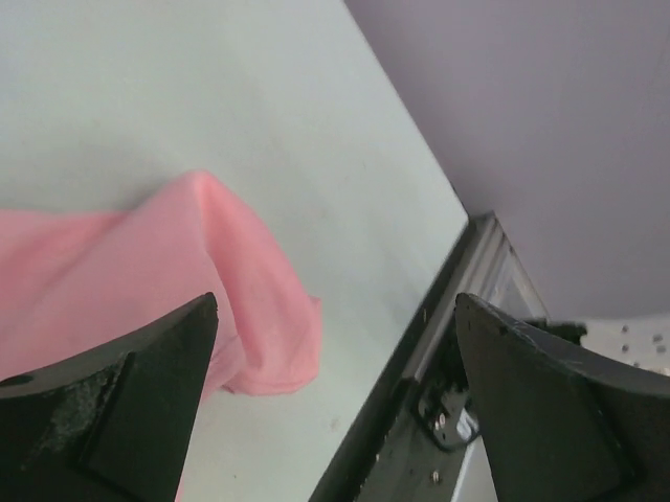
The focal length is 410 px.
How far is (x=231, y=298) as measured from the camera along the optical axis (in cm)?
28.6

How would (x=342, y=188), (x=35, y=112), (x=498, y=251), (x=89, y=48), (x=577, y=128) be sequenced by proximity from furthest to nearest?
(x=498, y=251) → (x=577, y=128) → (x=342, y=188) → (x=89, y=48) → (x=35, y=112)

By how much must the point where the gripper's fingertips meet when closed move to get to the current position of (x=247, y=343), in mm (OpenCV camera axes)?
(-61, 44, 131)

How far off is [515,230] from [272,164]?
48.7 cm

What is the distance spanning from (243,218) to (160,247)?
0.200 feet

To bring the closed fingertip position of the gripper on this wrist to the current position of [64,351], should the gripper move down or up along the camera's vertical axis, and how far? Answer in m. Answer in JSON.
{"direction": "down", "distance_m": 0.039}

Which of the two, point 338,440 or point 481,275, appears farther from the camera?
point 481,275

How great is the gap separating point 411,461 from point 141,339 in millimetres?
387

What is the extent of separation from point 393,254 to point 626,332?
0.803 feet

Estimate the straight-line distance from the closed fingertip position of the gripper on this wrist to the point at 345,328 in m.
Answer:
0.26

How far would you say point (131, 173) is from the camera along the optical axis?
295mm

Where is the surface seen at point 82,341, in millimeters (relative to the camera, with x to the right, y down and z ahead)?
(-152, 52, 240)

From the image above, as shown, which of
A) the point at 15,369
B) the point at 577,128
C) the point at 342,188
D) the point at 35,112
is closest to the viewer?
the point at 15,369

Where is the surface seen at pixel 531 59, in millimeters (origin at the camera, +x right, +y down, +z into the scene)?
(265, -269, 557)

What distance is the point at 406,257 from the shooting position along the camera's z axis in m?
0.50

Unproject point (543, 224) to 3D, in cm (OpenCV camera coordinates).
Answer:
(34.1, -5.0, 67.5)

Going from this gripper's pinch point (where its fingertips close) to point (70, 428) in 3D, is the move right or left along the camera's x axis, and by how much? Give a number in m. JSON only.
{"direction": "left", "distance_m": 0.043}

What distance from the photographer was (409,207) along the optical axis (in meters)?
0.54

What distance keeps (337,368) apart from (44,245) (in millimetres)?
250

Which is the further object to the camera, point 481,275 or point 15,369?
point 481,275

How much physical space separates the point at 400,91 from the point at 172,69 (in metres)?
0.42

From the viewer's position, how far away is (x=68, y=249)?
0.26 m

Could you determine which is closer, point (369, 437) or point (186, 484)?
point (186, 484)

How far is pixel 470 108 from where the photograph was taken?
0.63 metres

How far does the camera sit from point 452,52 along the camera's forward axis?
0.60 metres

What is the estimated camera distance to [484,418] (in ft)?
0.40

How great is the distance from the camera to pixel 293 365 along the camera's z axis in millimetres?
301
